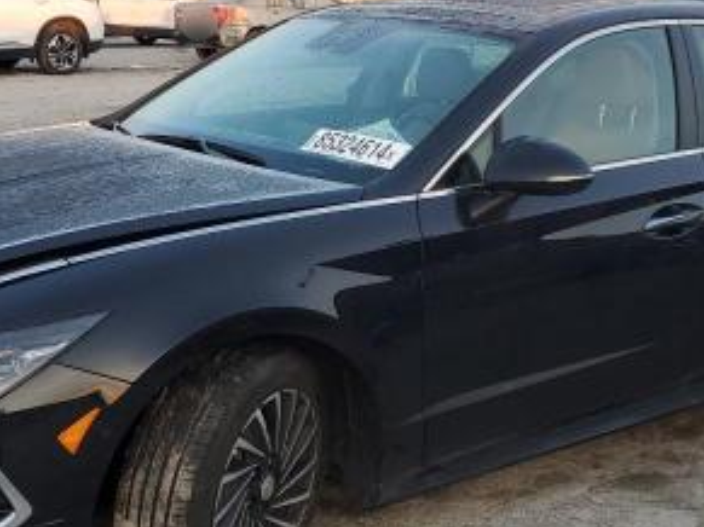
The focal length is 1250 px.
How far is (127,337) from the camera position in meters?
2.79

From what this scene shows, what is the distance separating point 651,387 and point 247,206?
5.23 feet

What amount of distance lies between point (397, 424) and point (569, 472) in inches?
45.3

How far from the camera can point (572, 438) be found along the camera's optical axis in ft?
12.6

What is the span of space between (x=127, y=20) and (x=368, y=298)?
21322 millimetres

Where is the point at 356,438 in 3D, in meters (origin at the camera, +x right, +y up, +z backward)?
(0.01, -0.47, -3.36)

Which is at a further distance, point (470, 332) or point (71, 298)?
point (470, 332)

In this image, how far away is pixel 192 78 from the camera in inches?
177

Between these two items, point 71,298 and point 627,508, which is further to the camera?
point 627,508

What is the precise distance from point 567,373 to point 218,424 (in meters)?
1.26

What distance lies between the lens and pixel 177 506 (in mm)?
2918

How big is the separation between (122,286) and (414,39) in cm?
160

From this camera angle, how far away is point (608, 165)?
12.7ft

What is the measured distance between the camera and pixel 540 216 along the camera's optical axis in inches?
141

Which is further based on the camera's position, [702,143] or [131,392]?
[702,143]

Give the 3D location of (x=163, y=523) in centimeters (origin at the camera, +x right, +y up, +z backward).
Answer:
(-44, -61, -293)

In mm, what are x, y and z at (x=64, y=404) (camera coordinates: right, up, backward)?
(-628, -309, -2721)

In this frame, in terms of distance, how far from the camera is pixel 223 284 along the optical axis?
9.68 ft

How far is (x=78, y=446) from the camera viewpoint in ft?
9.06

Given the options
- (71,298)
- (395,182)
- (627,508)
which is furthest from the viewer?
(627,508)

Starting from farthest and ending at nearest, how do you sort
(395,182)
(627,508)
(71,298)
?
(627,508) > (395,182) > (71,298)

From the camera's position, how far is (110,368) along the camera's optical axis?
276cm

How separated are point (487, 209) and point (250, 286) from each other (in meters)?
0.80
